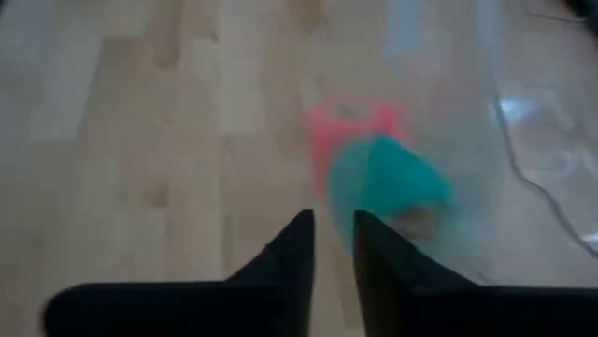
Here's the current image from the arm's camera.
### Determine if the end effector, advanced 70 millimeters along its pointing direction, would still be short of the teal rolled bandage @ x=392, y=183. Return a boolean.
true

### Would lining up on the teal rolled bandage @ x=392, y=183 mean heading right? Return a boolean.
true

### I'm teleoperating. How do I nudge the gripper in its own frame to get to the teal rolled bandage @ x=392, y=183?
right 70 millimeters / down 48 millimeters / forward 149 millimeters

